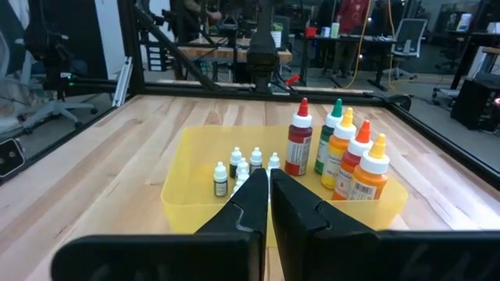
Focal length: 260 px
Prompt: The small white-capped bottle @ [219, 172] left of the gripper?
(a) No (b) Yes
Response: (b) Yes

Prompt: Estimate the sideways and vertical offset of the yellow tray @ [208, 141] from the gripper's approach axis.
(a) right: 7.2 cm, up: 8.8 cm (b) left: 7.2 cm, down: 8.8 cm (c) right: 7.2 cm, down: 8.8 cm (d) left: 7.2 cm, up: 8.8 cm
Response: (b) left: 7.2 cm, down: 8.8 cm

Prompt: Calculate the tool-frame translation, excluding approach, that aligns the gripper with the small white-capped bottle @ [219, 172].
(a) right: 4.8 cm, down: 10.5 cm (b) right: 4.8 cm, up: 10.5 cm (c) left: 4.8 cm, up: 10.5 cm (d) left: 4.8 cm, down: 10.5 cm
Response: (d) left: 4.8 cm, down: 10.5 cm

